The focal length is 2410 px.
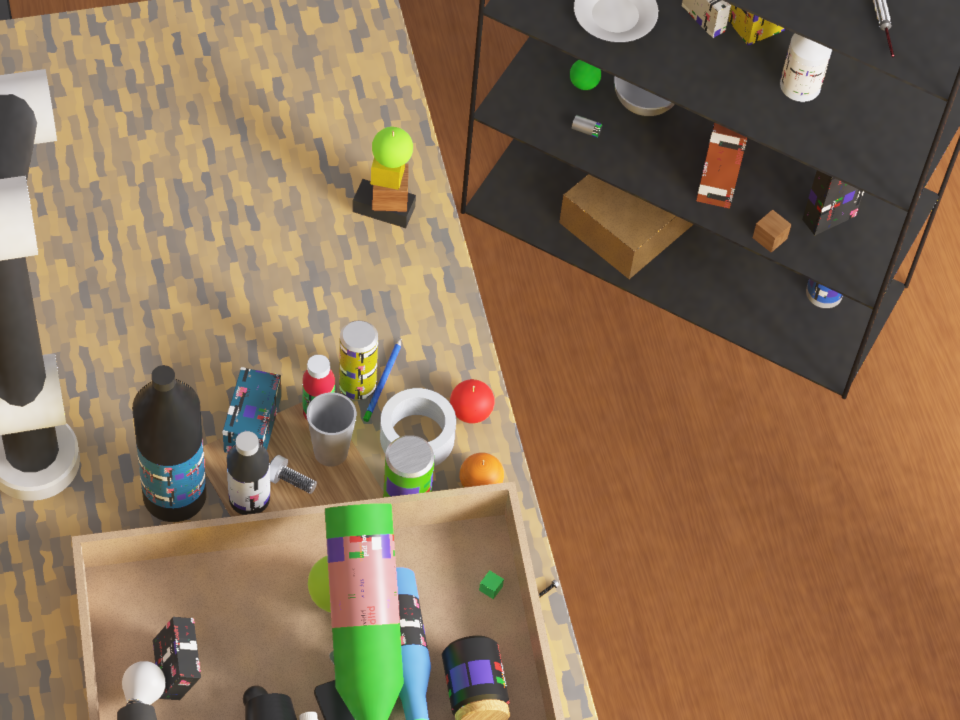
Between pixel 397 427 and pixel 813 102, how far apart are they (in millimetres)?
1060

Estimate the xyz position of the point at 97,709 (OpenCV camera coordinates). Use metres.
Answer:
(-0.490, 0.448, 3.082)

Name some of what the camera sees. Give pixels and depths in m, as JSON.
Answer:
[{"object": "can", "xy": [408, 467], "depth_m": 3.228}, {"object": "cube", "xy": [491, 584], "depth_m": 3.250}]

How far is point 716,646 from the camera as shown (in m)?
4.123

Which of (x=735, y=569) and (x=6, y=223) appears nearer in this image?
(x=6, y=223)

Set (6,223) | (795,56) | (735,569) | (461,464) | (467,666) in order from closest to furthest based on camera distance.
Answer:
(6,223)
(467,666)
(461,464)
(795,56)
(735,569)

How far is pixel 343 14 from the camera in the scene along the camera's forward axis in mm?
3804

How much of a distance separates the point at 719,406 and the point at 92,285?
4.419 feet

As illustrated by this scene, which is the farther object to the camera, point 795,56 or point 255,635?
point 795,56

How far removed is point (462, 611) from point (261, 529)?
0.962 ft

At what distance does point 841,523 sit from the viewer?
4267 millimetres

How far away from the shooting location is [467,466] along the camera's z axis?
3319 mm

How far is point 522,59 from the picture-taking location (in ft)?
14.476

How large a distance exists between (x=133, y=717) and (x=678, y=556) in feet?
4.671

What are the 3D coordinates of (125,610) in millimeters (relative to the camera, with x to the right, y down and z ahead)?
(-475, 335, 3223)

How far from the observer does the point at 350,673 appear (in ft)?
10.093

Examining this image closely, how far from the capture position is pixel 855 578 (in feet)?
13.811

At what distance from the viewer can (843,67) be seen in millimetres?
4074
